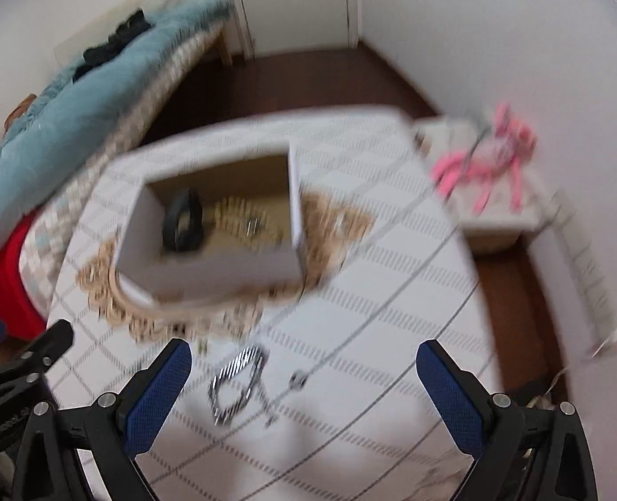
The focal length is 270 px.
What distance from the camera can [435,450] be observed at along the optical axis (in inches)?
6.57

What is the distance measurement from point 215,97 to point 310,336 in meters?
1.65

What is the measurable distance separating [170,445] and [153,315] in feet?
0.46

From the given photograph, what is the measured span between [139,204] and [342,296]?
235 millimetres

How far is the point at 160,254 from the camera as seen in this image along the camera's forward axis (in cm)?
28.7

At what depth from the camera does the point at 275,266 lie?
0.743 ft

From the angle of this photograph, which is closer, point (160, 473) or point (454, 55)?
point (160, 473)

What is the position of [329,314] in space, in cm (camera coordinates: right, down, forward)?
(1.9, 5.8, 24.3)

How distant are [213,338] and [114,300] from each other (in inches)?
5.89

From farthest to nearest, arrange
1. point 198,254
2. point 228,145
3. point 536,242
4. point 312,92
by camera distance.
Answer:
1. point 312,92
2. point 536,242
3. point 228,145
4. point 198,254

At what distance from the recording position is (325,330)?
235 millimetres

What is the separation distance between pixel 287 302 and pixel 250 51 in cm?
226.1

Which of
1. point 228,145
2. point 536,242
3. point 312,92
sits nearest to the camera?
point 228,145

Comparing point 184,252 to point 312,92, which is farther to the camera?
point 312,92

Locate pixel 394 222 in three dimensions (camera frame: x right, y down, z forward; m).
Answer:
(0.094, -0.031, 0.289)

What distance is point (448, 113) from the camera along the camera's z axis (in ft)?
3.11

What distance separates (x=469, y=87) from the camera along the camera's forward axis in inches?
28.93

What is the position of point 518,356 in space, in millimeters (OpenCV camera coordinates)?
(591, 286, 555)

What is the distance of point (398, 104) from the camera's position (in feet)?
3.95

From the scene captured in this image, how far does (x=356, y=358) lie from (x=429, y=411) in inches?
3.28

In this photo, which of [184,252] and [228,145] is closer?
[184,252]

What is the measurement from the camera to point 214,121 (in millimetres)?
1237

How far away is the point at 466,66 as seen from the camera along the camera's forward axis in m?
0.70
